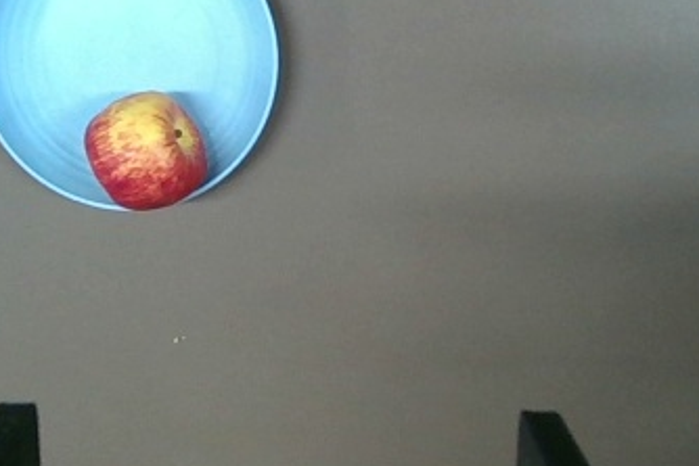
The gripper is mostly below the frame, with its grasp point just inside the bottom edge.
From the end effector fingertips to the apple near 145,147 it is 34 centimeters.
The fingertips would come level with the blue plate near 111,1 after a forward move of 38 centimeters.
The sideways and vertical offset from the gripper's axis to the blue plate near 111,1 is 13 centimeters left and 13 centimeters up.
